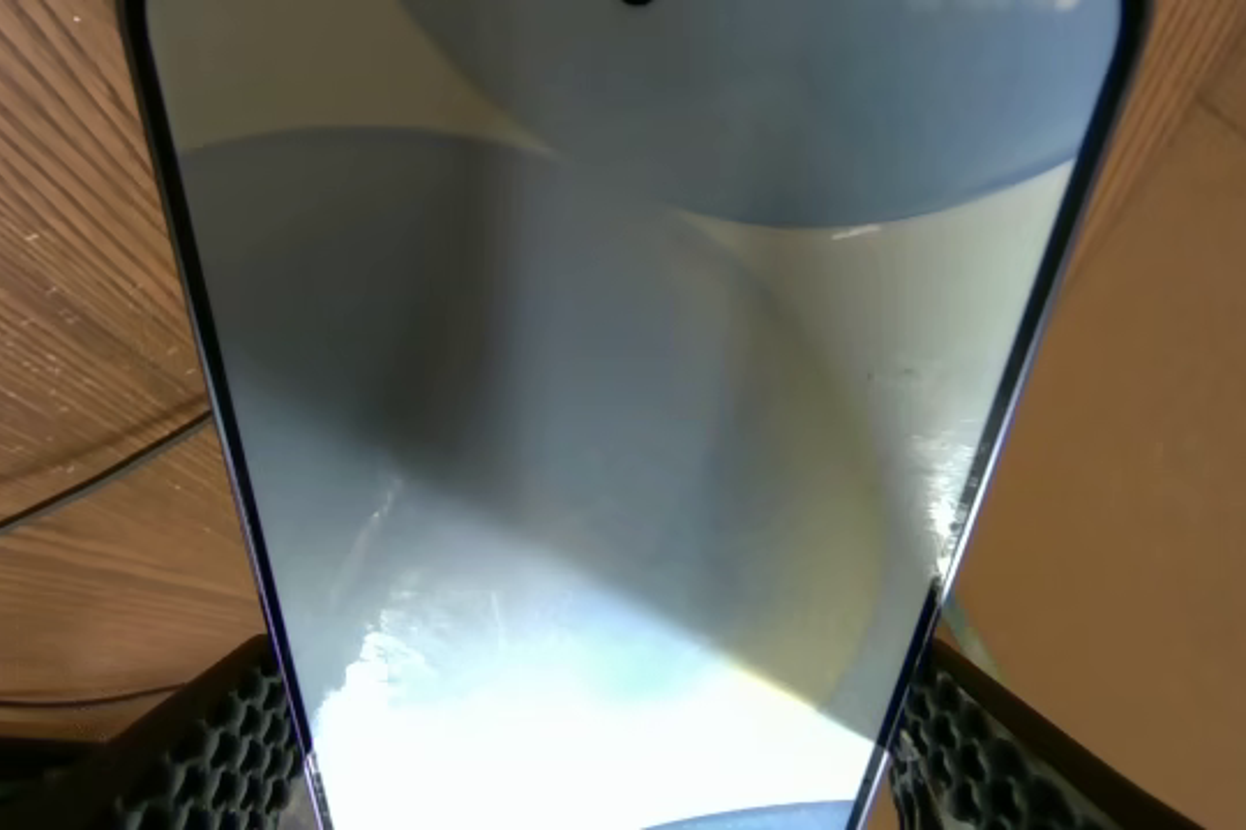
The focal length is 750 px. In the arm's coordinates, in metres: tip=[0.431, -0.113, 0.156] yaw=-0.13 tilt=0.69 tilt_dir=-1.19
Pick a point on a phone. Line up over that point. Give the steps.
Phone: at (621, 250)
Spot straight below the gripper: (566, 681)
Gap right in the picture ≈ 0.014 m
Gap up in the picture ≈ 0.051 m
Picture right, in the arm's axes = (cos(yaw), sin(yaw)) = (cos(-0.13), sin(-0.13)) = (0.992, -0.130)
Picture up, in the arm's axes = (-sin(yaw), cos(yaw)) = (0.130, 0.992)
Move = gap right · picture right + gap up · picture up = 0.014 · (0.992, -0.130) + 0.051 · (0.130, 0.992) = (0.021, 0.049) m
Target = tip + move = (0.431, -0.113) + (0.021, 0.049) = (0.452, -0.064) m
Length of the move = √(0.021² + 0.049²) = 0.053 m
Already lined up (within 0.02 m)? 0.053 ≥ 0.02, so no
